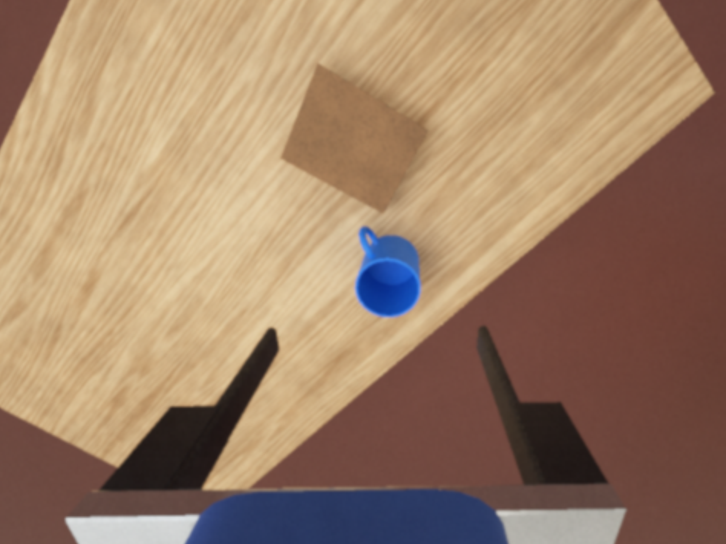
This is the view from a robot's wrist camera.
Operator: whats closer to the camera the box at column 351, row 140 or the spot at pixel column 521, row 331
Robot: Closer: the box at column 351, row 140
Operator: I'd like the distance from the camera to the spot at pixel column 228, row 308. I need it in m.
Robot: Somewhere near 0.613 m.
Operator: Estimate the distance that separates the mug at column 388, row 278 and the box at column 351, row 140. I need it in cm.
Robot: The distance is about 21.9 cm.
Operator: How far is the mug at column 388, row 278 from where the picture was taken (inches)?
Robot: 21.4 in or so.
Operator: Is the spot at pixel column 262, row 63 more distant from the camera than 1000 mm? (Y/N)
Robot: N.
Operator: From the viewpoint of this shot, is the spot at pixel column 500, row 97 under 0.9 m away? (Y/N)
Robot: Y.
